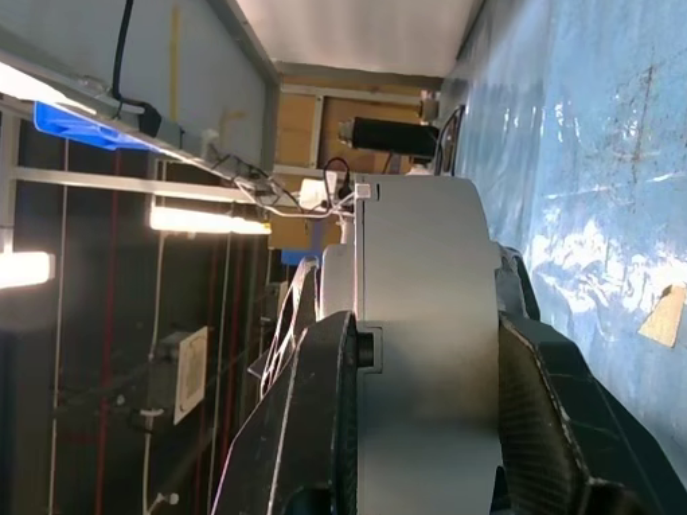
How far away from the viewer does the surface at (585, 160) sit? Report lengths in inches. 12.4 inches
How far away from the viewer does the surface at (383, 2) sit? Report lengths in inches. 34.8 inches
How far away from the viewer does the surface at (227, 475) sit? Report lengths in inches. 2.5 inches
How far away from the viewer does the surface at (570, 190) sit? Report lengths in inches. 13.1 inches
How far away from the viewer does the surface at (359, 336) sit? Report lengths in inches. 3.5 inches
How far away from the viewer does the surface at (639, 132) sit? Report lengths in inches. 9.9 inches
